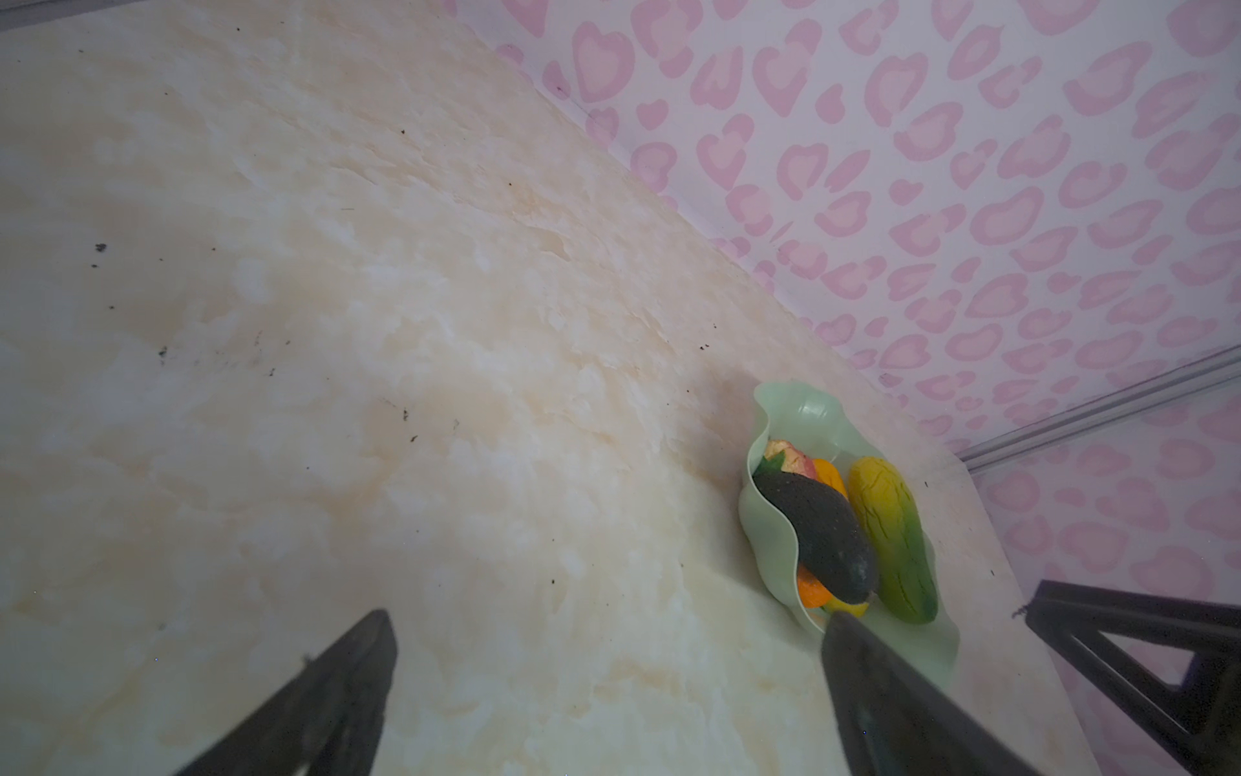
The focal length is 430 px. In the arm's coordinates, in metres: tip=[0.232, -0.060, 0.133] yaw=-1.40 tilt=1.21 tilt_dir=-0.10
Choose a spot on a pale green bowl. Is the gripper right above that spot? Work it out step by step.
Pale green bowl: at (799, 413)
Where the gripper would land: (417, 691)
Gap right in the image ≈ 0.267 m
Gap up in the image ≈ 0.201 m
Image right, in the arm's axes = (cos(yaw), sin(yaw)) = (cos(-1.40), sin(-1.40)) = (0.170, -0.985)
Image up, in the arm's axes = (-sin(yaw), cos(yaw)) = (0.985, 0.170)
Move = gap right × image right + gap up × image up = 0.267 × (0.170, -0.985) + 0.201 × (0.985, 0.170) = (0.243, -0.229) m
New position = tip + move = (0.232, -0.060) + (0.243, -0.229) = (0.475, -0.289) m
Distance to move = √(0.243² + (-0.229)²) = 0.334 m
Lined up (within 0.02 m)? 0.334 ≥ 0.02, so no
